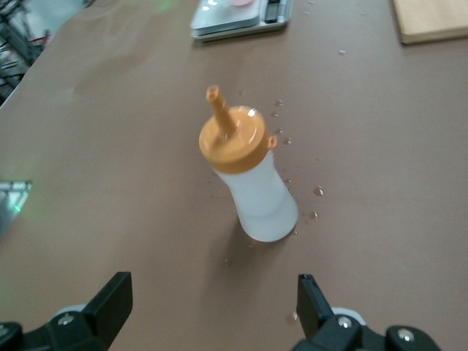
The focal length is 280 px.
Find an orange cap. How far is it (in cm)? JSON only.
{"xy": [235, 142], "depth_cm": 21.1}
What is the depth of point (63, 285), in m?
0.371
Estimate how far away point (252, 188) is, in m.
0.250
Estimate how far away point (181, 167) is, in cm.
42.6
